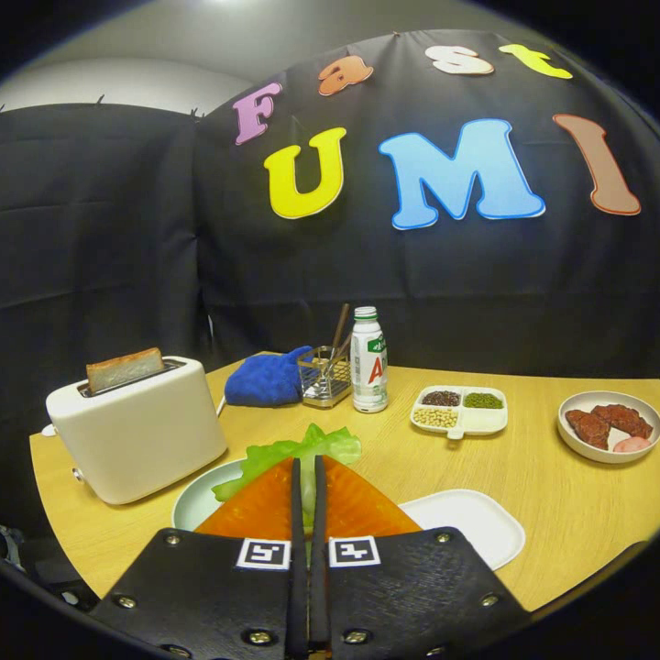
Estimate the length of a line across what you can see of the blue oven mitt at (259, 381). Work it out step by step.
Physical size ≈ 15.1 cm
Edges: (225, 388), (298, 374)
Size in the image = √((298 - 225)² + (388 - 374)²) = 74 px
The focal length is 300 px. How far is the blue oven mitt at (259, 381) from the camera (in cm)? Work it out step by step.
Depth = focal length · physical size / size in the image = 300 · 15.1 / 74 = 61.2 cm
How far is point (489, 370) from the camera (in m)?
0.595
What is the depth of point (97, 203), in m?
0.794
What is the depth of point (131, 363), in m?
0.335
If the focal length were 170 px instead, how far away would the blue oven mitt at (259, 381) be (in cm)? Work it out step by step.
Depth = focal length · physical size / size in the image = 170 · 15.1 / 74 = 34.7 cm
